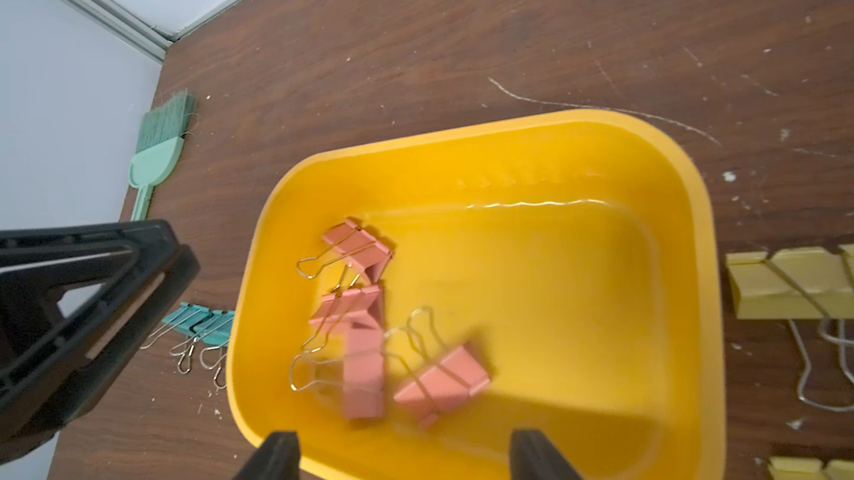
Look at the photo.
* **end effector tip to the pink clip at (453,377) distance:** 13.6 centimeters
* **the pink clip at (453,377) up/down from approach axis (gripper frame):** 8.1 centimeters down
